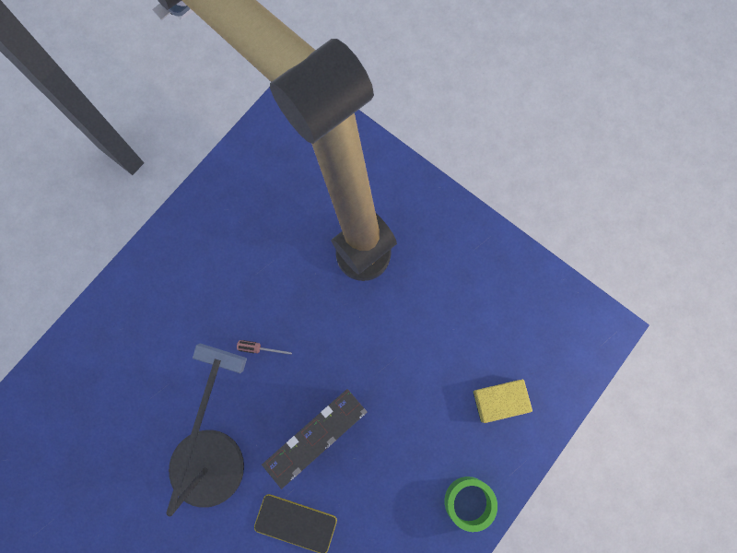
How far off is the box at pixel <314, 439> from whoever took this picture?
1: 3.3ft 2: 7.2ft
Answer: 1
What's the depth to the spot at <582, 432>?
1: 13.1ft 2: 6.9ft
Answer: 2
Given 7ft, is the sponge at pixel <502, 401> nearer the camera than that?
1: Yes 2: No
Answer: 1
